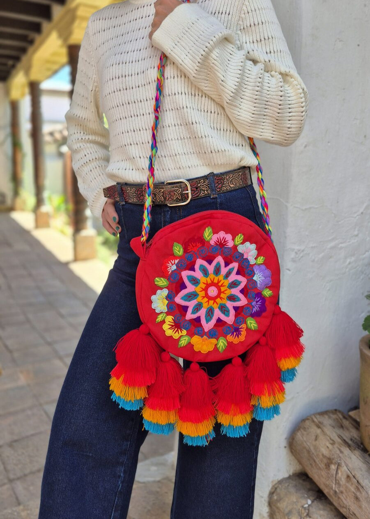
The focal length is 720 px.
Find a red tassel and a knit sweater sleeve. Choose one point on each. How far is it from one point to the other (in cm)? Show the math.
Red tassel: pixel (197, 408), depth: about 121.8 cm
Knit sweater sleeve: pixel (88, 130), depth: about 151.2 cm
Offset in the image plane: about 56.8 cm
Depth offset = 151.2 - 121.8 = 29.4 cm
Straight-line distance = sqrt(offset in the image plane^2 + depth offset^2) = sqrt(56.8^2 + 29.4^2) = 64.0 cm
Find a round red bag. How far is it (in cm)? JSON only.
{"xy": [207, 285], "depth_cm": 122.1}
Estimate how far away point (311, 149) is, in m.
1.523
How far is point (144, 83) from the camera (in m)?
1.268
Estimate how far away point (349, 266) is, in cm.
165.9
